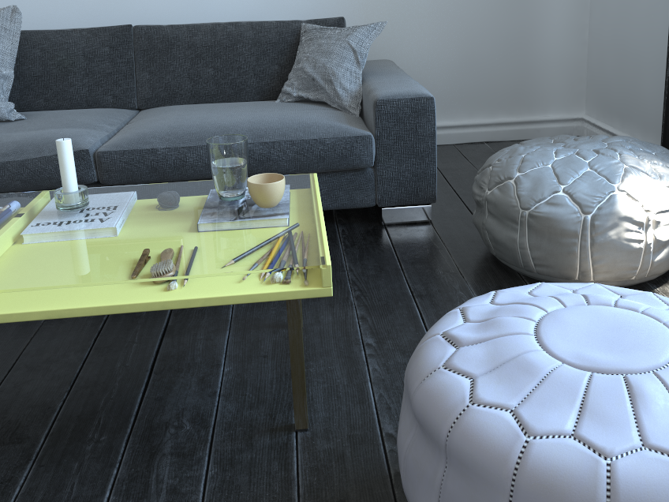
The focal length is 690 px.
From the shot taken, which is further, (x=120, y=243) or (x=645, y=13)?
(x=120, y=243)

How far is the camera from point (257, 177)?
1.63 meters

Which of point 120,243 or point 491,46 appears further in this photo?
point 120,243

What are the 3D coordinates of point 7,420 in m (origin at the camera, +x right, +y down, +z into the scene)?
(-0.71, 0.36, 1.61)

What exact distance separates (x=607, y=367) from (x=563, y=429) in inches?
5.2

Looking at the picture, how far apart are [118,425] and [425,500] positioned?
0.80 metres

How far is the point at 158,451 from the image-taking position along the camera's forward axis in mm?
1486

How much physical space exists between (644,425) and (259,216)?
10386mm

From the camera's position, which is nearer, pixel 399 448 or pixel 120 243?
pixel 399 448

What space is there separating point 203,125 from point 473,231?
1047 millimetres

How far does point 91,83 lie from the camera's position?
2.98m

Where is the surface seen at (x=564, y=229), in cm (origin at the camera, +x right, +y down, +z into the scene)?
(63, -6, 191)

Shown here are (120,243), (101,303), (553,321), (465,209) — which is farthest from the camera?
(120,243)

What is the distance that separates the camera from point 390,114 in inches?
94.5

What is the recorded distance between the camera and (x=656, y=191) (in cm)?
190

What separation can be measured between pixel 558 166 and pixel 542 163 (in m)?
0.05

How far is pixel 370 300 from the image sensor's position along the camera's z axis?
2040mm

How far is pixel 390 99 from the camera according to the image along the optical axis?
2387 millimetres

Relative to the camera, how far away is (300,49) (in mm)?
2923

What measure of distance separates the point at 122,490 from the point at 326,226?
1375 millimetres

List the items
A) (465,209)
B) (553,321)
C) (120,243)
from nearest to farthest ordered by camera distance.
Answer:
(553,321)
(465,209)
(120,243)

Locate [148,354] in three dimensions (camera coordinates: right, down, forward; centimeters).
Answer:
(-47, 26, 183)

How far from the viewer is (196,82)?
9.84 feet
